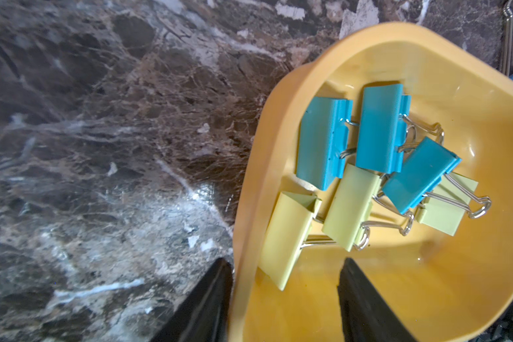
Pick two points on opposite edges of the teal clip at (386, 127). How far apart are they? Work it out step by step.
Real span ≈ 3.2 cm
Opposite edges: (360, 124), (407, 130)
Span in the image = √((407 − 360)² + (130 − 124)²) = 47 px
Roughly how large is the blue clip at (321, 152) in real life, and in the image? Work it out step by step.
Real span ≈ 5.0 cm
Opposite edges: (317, 187), (328, 98)
Span in the image = √((328 − 317)² + (187 − 98)²) = 90 px
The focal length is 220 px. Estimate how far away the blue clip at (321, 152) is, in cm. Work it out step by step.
Depth = focal length × real span / span in the image = 220 × 5.0 / 90 = 12.2 cm
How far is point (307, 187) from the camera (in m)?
0.152
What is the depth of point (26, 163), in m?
0.101
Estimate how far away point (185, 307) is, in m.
0.068
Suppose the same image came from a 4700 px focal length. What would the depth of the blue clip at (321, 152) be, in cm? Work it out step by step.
Depth = focal length × real span / span in the image = 4700 × 5.0 / 90 = 261.1 cm
